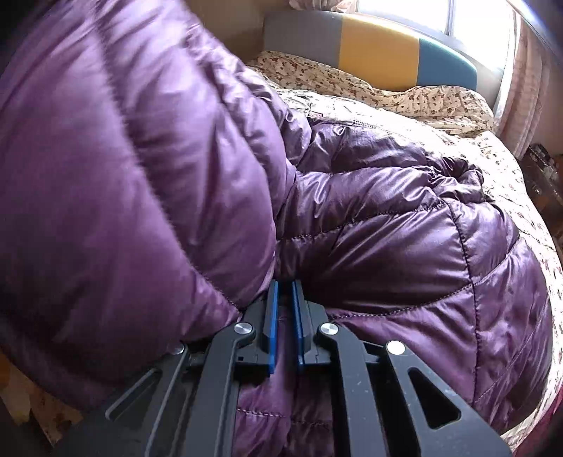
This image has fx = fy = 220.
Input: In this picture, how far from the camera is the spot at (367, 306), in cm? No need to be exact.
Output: Maybe 10 cm.
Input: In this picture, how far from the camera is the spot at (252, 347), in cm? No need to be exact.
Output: Maybe 7 cm.
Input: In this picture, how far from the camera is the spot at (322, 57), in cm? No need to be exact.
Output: Maybe 71 cm.
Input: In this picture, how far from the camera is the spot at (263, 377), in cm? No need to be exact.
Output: Maybe 7 cm.
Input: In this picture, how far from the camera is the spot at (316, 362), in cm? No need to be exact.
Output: Maybe 6 cm.
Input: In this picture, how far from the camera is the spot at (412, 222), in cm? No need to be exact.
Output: Maybe 11 cm.
